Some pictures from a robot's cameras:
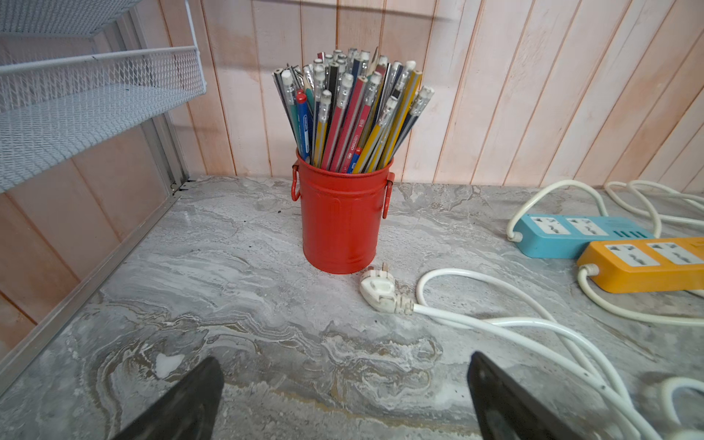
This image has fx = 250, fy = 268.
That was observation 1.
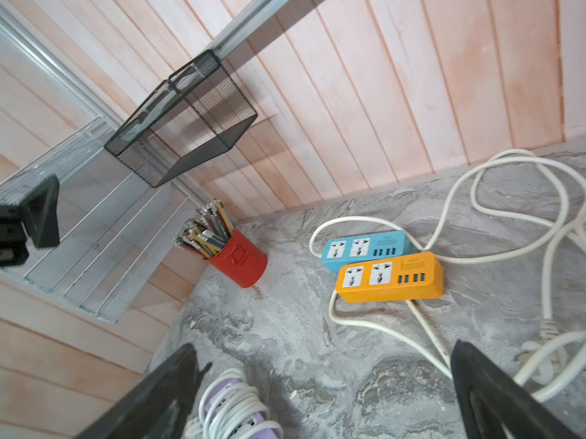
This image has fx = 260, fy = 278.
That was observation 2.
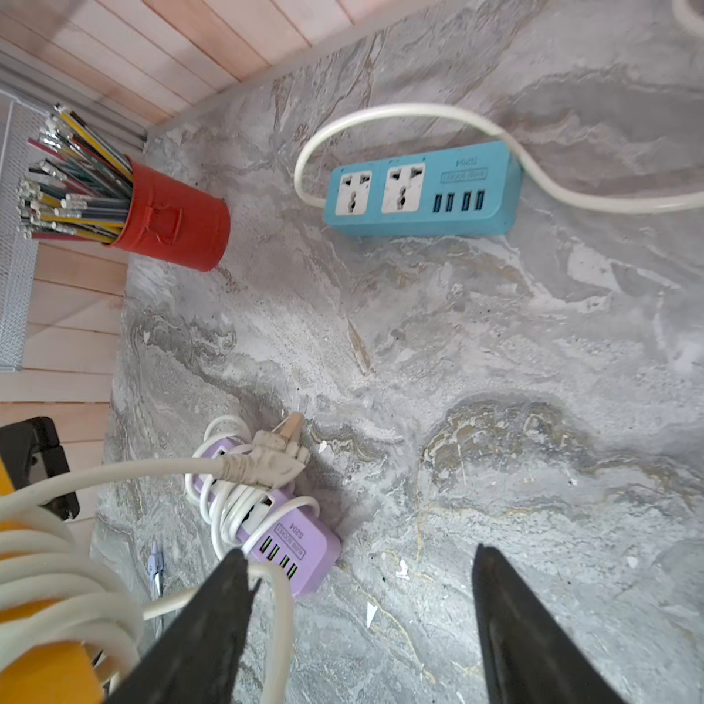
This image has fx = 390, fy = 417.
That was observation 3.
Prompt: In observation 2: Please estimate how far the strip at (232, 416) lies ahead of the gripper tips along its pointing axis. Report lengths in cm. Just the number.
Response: 13.1

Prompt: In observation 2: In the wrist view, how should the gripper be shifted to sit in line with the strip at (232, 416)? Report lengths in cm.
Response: left: 12.7; down: 29.2

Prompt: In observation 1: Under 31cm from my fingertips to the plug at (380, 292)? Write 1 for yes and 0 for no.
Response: 1

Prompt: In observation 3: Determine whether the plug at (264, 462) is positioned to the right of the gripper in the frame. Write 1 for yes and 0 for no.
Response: 0

